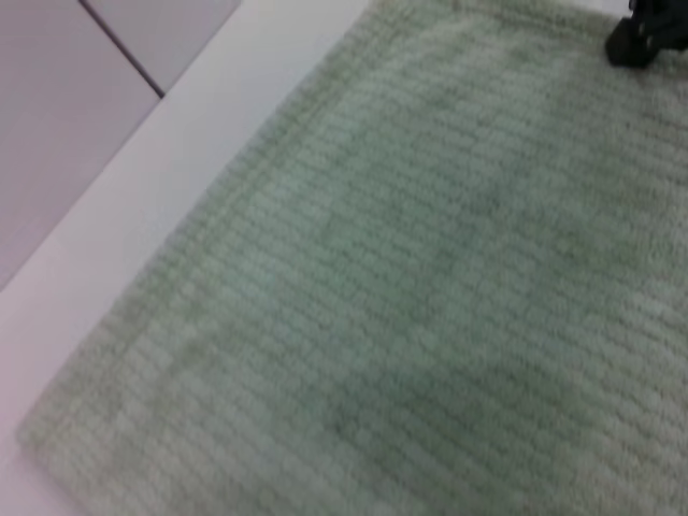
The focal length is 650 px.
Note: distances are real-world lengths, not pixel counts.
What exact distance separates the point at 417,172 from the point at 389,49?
8.8 centimetres

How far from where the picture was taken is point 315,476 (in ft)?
0.95

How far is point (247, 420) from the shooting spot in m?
0.31

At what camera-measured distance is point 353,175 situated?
355 millimetres

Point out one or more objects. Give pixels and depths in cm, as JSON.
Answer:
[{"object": "grey panelled wall", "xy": [65, 118], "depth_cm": 38.7}]

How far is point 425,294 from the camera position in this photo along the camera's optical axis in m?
0.31

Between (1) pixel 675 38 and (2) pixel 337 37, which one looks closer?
(1) pixel 675 38

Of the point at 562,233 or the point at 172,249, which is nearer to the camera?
the point at 562,233

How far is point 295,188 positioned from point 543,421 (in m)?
0.18

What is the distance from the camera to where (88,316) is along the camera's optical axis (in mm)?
375

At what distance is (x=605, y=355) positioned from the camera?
27.5 cm

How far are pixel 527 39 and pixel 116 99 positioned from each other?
0.24 metres

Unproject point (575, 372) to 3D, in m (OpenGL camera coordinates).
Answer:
(0.100, -0.047, -0.276)

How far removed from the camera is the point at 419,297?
1.021ft

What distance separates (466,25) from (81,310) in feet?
0.90

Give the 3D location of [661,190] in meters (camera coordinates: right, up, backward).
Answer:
(0.147, 0.032, -0.299)

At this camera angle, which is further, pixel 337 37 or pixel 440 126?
pixel 337 37

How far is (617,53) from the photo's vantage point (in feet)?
1.09
